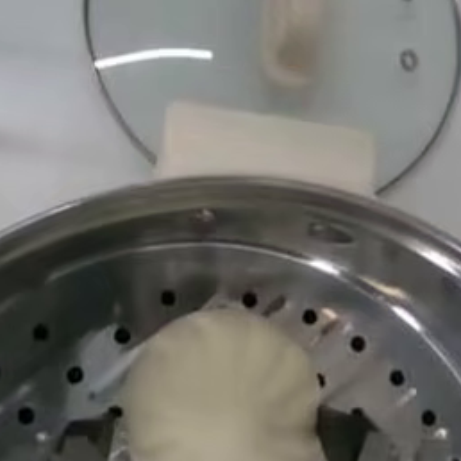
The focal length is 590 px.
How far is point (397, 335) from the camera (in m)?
0.23
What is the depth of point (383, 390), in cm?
25.4
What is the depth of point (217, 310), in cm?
24.7
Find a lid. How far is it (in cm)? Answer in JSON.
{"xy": [308, 34], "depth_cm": 36.9}
